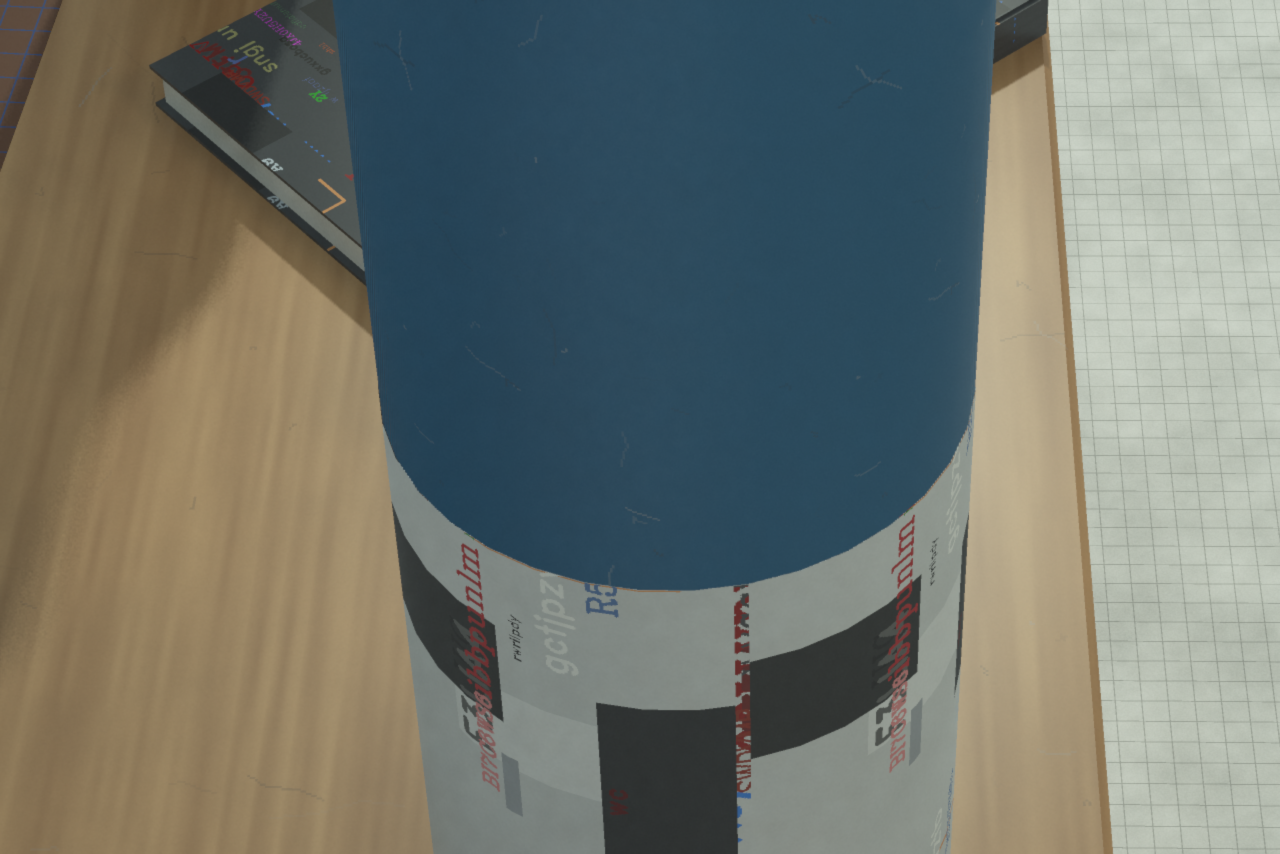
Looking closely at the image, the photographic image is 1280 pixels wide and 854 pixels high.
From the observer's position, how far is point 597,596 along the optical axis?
18.75 inches

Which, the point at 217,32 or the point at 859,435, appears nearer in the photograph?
the point at 859,435

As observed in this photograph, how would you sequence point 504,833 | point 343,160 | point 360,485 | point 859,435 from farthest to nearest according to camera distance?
point 343,160 > point 360,485 > point 504,833 > point 859,435

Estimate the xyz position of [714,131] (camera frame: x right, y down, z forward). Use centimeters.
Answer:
(0.9, -3.6, 41.8)

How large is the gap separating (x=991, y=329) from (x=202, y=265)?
174 mm

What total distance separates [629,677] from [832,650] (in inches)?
1.17

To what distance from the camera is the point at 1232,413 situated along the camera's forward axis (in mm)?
1931

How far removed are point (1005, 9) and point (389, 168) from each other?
0.37 m

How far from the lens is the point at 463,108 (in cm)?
42.4

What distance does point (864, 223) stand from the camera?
436 millimetres

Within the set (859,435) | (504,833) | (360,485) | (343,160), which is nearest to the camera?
(859,435)

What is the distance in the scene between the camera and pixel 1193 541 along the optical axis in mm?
1862

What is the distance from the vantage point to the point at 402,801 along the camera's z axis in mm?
646

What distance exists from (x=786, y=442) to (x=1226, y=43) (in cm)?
175.9

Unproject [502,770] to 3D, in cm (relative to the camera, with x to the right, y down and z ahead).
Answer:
(-2.1, 5.2, 51.7)

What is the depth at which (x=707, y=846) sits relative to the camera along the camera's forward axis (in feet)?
1.69

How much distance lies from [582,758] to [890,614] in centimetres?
5.0

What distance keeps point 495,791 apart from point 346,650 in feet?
0.51

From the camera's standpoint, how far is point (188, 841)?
641 mm

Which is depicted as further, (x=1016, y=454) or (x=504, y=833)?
(x=1016, y=454)

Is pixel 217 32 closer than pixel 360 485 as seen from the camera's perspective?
No

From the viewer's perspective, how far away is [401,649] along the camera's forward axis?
67.3cm

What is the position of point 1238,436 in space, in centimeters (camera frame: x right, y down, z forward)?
(33.6, 0.5, 191.8)
